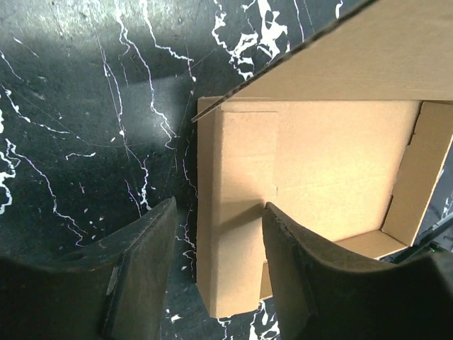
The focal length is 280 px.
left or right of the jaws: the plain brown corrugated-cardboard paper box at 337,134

Confirmed: right.

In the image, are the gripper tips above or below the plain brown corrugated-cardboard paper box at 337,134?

The gripper tips appear below the plain brown corrugated-cardboard paper box at 337,134 in the image.

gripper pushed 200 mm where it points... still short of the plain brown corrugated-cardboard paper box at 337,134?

No.

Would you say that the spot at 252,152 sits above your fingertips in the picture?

Yes.

